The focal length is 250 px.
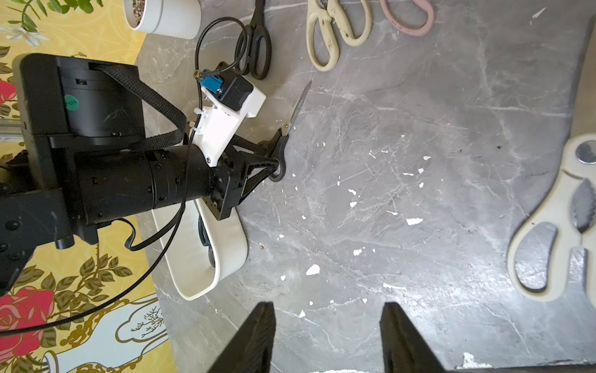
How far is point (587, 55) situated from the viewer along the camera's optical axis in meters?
0.152

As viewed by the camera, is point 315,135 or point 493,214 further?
point 315,135

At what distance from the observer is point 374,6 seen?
247mm

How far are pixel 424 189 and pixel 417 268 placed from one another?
0.077 meters

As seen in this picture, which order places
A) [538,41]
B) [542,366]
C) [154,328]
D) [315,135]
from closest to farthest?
[538,41], [542,366], [315,135], [154,328]

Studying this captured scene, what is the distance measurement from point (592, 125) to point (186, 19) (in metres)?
0.528

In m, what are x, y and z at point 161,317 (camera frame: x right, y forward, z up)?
(-0.372, 0.738, -0.336)

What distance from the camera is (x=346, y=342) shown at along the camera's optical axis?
1.045 feet

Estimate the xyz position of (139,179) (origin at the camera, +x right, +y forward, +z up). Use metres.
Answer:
(-0.136, 0.228, 0.006)

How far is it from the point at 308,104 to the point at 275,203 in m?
0.142

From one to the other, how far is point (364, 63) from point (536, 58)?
0.489 feet

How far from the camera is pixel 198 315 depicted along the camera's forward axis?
0.562m

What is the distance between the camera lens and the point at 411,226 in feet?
0.817

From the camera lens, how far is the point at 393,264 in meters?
0.266

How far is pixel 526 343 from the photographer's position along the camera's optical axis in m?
0.197

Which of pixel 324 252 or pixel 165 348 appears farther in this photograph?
pixel 165 348

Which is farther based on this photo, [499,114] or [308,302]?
[308,302]

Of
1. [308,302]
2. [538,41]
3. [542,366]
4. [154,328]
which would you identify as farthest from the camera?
[154,328]

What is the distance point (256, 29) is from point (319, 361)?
44.1 cm

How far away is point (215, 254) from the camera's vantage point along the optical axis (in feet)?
1.216

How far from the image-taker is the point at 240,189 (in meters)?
0.284

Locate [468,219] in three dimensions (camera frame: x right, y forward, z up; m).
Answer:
(0.157, 0.215, -0.028)

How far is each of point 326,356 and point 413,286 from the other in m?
0.165
